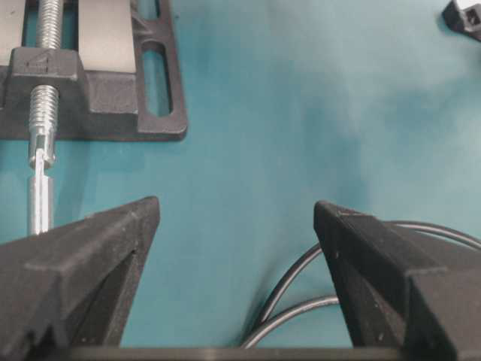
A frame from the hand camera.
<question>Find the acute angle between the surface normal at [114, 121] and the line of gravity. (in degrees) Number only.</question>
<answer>89</answer>
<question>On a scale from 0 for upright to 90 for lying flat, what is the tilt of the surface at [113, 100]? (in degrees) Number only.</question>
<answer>85</answer>
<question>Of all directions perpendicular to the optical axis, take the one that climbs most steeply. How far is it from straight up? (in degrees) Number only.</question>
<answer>53</answer>
